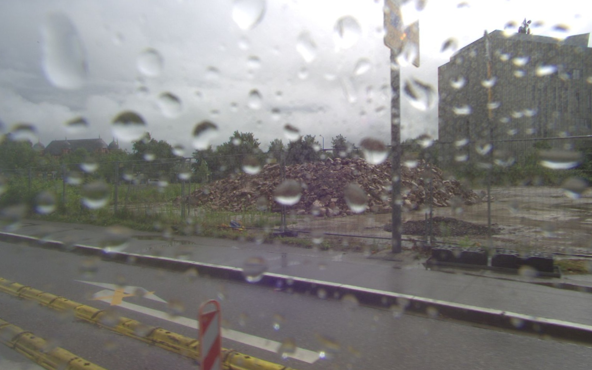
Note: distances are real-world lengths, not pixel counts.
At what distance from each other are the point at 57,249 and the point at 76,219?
14.9 feet

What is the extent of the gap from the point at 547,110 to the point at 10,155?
75890mm

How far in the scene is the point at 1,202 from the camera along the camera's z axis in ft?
63.5

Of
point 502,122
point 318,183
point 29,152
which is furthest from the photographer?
point 502,122

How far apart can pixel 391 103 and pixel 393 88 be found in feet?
0.85

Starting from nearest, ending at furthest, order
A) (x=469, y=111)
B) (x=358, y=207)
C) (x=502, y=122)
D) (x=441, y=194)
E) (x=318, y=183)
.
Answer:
1. (x=358, y=207)
2. (x=318, y=183)
3. (x=441, y=194)
4. (x=502, y=122)
5. (x=469, y=111)

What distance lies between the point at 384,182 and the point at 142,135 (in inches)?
2656

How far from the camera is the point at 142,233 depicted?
11.1 metres

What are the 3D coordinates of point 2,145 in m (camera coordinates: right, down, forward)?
(-25.50, -3.30, 34.73)

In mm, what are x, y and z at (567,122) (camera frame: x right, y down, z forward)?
(48477, -10677, 65067)

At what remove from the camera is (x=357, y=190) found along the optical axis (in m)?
15.5

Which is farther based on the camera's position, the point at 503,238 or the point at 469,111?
the point at 469,111

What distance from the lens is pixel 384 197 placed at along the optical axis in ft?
50.6

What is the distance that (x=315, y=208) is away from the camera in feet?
49.2

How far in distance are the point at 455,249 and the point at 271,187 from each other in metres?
11.6

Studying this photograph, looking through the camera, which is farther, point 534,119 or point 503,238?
point 534,119

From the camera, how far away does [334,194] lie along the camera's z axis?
15742mm

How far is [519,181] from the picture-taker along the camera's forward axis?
137ft

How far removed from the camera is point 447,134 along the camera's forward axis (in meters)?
76.5

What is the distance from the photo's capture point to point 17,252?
928cm

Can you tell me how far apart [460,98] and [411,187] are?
6299cm

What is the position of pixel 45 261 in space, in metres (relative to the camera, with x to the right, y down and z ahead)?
(-5.04, 1.49, 8.02)

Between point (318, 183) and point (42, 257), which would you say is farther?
point (318, 183)
